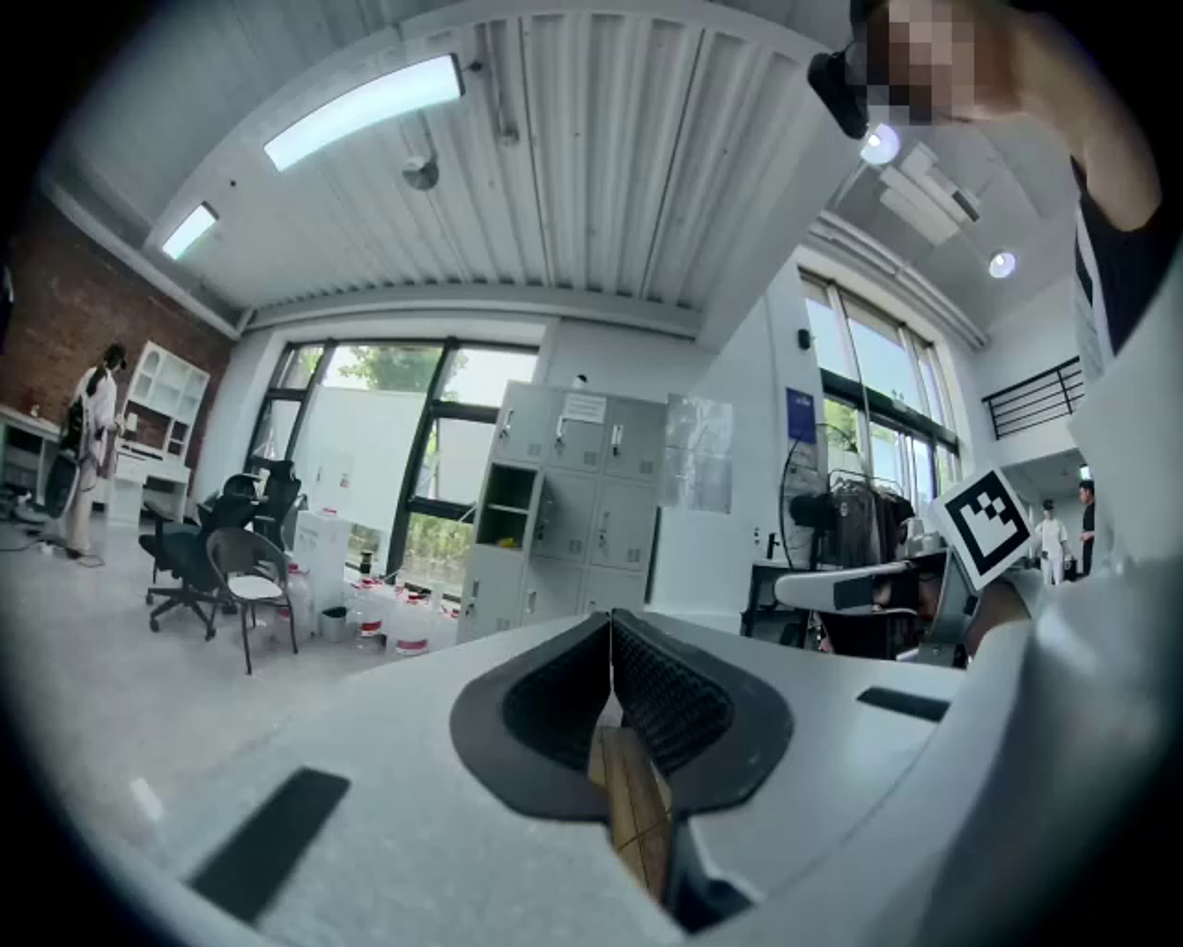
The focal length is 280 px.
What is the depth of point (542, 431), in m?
1.415
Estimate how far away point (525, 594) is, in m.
1.268
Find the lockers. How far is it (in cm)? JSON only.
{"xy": [592, 507], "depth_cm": 135.8}
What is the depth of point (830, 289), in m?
2.786
